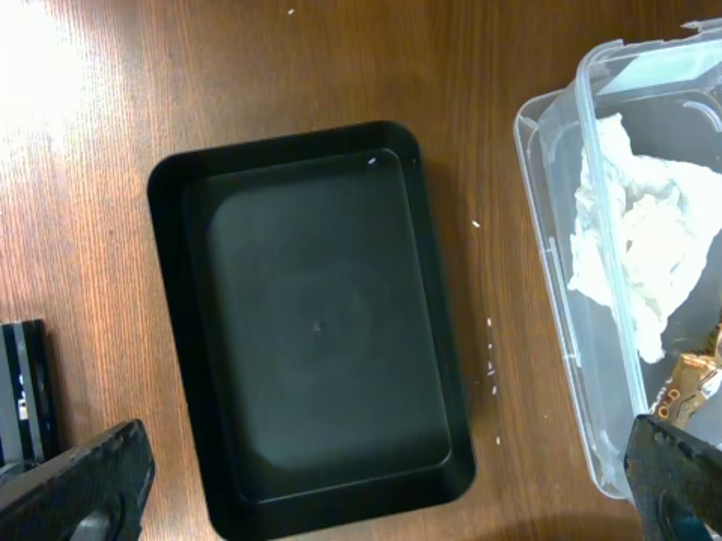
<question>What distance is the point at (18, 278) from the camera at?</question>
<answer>Looks like 372 millimetres.</answer>
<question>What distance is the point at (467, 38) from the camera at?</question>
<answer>Looks like 381 millimetres.</answer>
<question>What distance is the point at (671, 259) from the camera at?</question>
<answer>Looks like 357 millimetres.</answer>
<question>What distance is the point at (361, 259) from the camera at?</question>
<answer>Looks like 379 millimetres.</answer>
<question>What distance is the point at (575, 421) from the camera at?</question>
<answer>Looks like 380 millimetres.</answer>
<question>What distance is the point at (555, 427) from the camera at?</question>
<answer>Looks like 380 millimetres.</answer>
